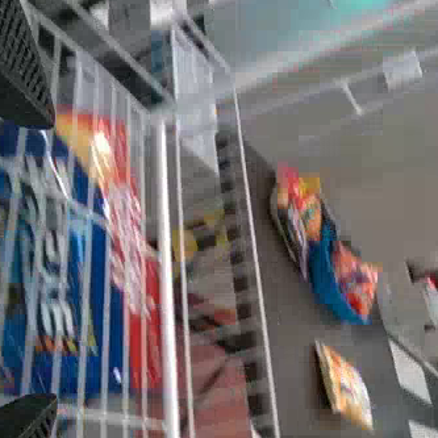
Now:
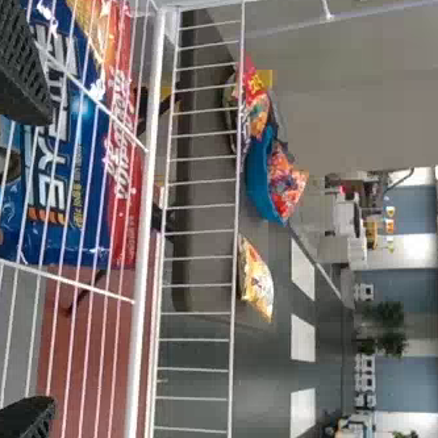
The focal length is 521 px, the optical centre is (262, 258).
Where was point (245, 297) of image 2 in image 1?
[337, 408]
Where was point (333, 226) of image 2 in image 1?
[431, 320]
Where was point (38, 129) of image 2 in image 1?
[38, 256]
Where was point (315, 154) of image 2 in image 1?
[383, 246]
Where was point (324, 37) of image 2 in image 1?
[358, 131]
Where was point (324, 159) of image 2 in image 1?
[394, 249]
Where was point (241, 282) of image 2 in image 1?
[328, 391]
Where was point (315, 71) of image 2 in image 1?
[359, 164]
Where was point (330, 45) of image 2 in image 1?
[368, 136]
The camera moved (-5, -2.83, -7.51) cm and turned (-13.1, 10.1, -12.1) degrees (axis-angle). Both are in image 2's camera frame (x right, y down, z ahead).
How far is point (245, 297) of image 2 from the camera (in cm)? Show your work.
Match in image 1: (337, 408)
Lens distortion: small
Corrected for the turn = (337, 408) rotated by (13.1, -10.1, 12.1) degrees = (224, 287)
Disparity in x = 224 - 245 = -21 px
Pixels from centre = 224 - 262 = -38 px
Depth = (focal length · move right - pixels from centre · move ahead) / disparity = (521 · (-5) - (-38) · (-7.51)) / (-21) = (-2605 - 285.38) / (-21) = -2890.38 / (-21) = 137.6 cm
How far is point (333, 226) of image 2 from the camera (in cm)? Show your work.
Match in image 1: (431, 320)
Lens distortion: small
Corrected for the turn = (431, 320) rotated by (13.1, -10.1, 12.1) degrees = (330, 224)
Disparity in x = 330 - 333 = -3 px, too small to triangulate
Depth ≈ 727.8 cm
